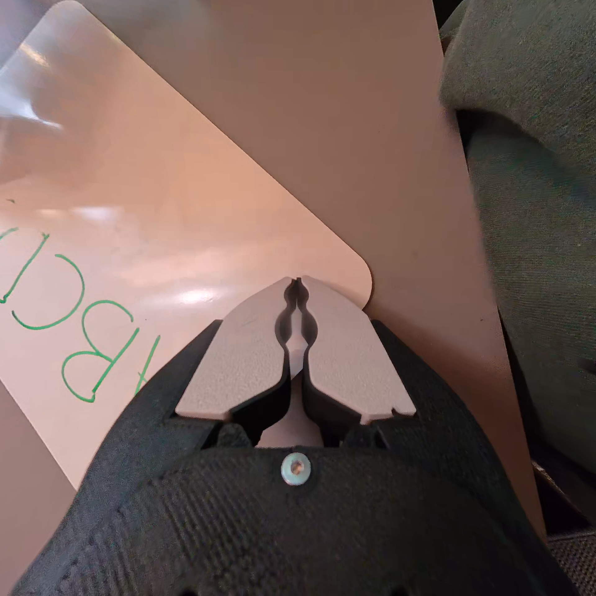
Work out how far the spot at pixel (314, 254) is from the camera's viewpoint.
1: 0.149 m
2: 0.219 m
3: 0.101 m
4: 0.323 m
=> 1
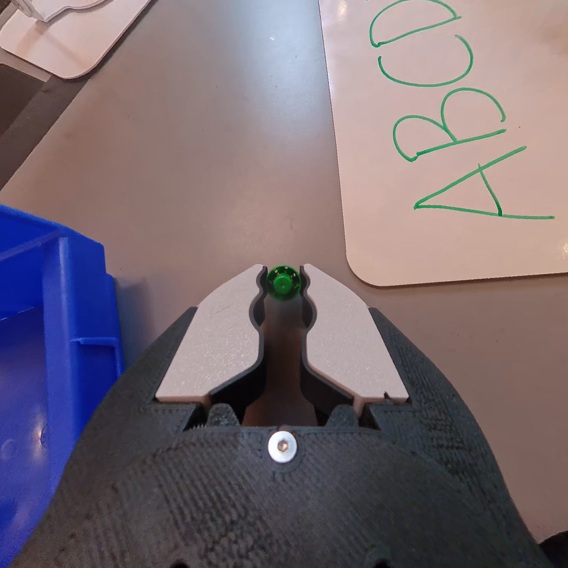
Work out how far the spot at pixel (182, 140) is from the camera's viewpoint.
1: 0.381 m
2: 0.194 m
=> 2
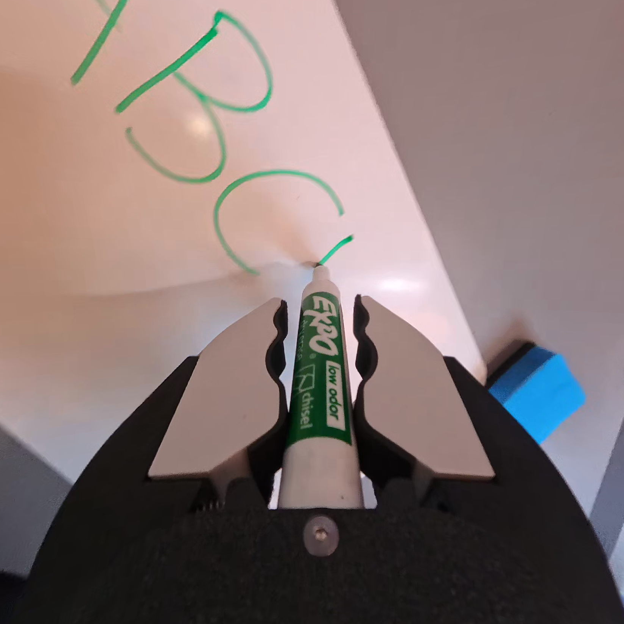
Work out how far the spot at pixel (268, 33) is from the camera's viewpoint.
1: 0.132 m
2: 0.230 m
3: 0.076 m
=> 1
